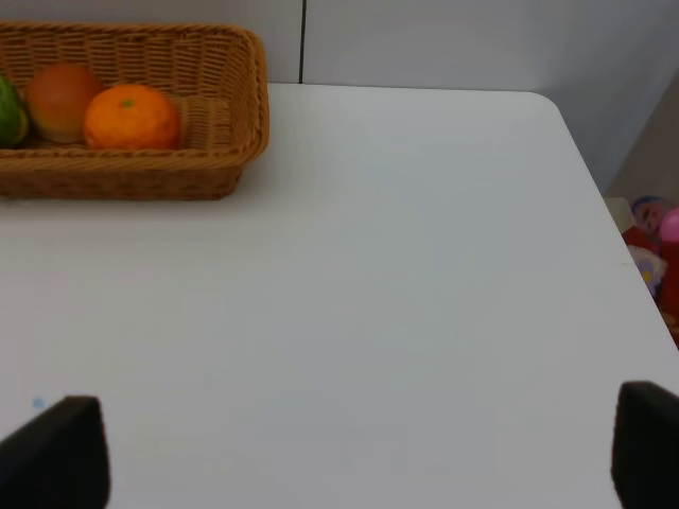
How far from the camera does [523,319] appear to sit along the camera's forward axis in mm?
482

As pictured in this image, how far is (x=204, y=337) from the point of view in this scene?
1.473ft

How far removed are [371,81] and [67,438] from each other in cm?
61.1

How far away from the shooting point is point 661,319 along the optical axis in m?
0.494

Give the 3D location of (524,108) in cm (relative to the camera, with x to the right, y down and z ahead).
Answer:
(19.5, -15.7, 67.4)

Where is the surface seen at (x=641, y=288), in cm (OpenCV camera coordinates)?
(24.1, 2.4, 51.4)

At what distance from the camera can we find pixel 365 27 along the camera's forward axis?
62.1 cm

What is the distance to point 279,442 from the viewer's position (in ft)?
1.316

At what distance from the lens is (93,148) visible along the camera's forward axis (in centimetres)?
51.4

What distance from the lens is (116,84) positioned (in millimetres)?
605

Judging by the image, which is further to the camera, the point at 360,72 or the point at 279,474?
the point at 360,72

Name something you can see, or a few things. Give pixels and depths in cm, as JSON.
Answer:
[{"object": "tan basket", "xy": [127, 178], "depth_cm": 49.6}]

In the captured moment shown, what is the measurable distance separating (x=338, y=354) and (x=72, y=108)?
0.297 meters

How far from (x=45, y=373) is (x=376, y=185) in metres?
0.306

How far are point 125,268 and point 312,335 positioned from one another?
0.152 meters

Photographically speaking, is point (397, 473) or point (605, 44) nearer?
point (397, 473)

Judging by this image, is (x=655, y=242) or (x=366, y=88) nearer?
(x=366, y=88)

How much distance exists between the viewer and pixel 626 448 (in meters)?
0.115
